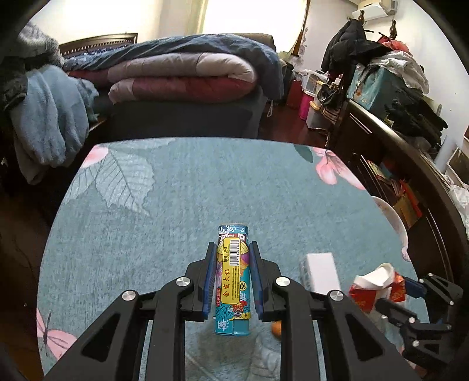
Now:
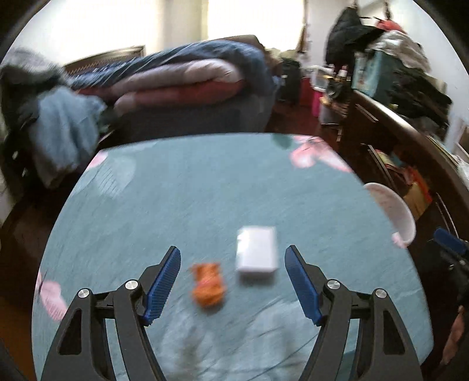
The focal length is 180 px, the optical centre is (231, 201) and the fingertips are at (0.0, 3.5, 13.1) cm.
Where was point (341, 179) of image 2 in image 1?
[361, 196]
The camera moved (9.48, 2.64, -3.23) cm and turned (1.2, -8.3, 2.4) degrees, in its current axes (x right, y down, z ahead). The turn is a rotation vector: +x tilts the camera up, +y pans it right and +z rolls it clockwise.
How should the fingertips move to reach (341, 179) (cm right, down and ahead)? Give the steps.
Same point in image 1: (361, 196)
Lens distortion: too large to triangulate
Depth: about 28.7 cm
Right of the camera: about 20.5 cm
Down from the camera: about -4.1 cm
From the fingertips = (right, down, depth) - fingertips = (20.5, -4.1, 28.7) - (0.0, 3.5, 13.1) = (20.5, -7.6, 15.6) cm
Would closing now pinch that exact spot? no
